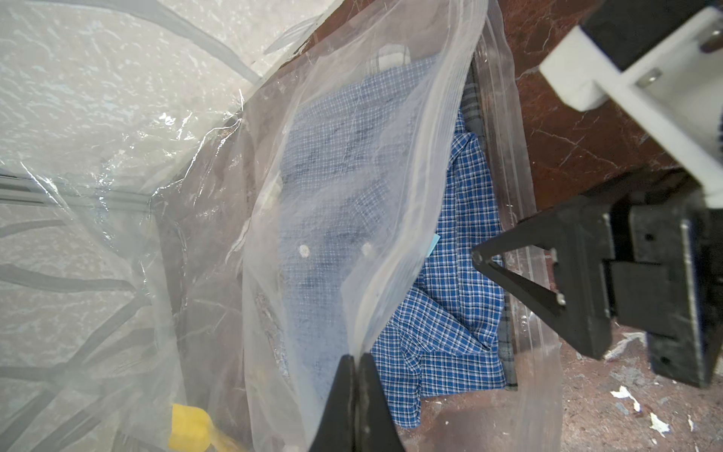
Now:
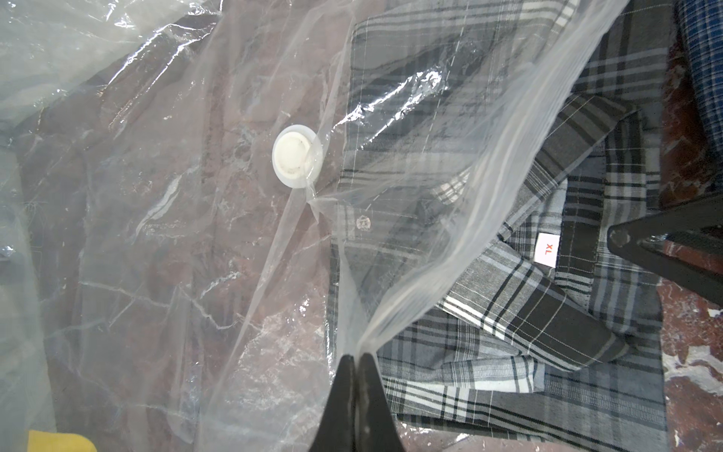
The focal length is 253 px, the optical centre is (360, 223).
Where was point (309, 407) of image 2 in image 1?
hidden
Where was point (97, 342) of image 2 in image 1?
[207, 342]
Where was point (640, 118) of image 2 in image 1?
moved
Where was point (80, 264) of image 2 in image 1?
[194, 288]
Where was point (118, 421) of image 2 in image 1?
[223, 400]
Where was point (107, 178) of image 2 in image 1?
[205, 226]
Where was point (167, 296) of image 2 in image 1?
[247, 306]
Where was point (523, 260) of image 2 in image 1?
hidden
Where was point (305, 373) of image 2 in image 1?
hidden
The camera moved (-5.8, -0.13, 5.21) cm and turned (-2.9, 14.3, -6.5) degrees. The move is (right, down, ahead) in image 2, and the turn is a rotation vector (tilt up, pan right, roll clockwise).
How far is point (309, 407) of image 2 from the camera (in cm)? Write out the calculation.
Match in image 1: hidden, so can't triangulate
Depth ~ 23.0 cm
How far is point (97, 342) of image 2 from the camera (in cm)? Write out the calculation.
Match in image 1: (207, 342)
Lens distortion: small, but non-square pixels can throw off triangulation
Depth ~ 29.8 cm
